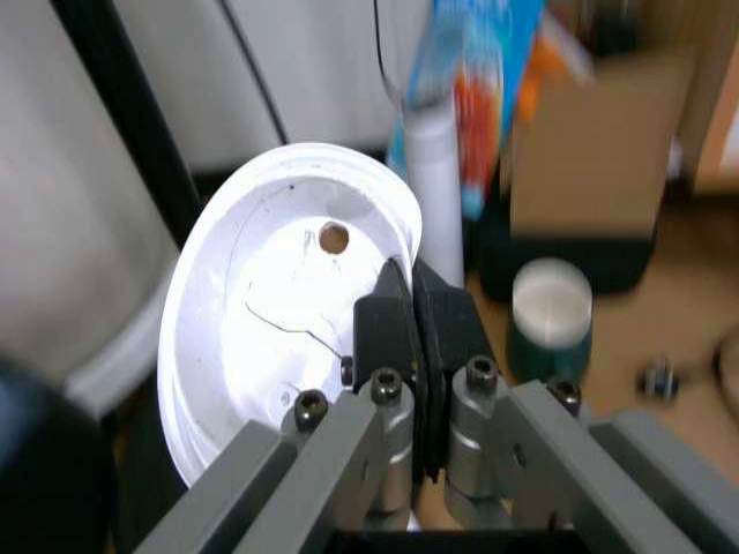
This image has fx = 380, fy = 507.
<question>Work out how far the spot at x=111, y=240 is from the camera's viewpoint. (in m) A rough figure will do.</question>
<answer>0.47 meters</answer>
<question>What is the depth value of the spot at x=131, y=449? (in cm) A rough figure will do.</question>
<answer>50 centimeters</answer>
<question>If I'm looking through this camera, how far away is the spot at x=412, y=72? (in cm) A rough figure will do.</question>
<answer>62 centimeters</answer>
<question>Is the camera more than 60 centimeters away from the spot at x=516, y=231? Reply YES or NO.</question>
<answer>NO</answer>
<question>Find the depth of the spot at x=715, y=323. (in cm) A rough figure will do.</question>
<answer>46 centimeters</answer>
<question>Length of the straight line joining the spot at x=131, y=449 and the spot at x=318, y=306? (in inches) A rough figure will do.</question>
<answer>18 inches</answer>
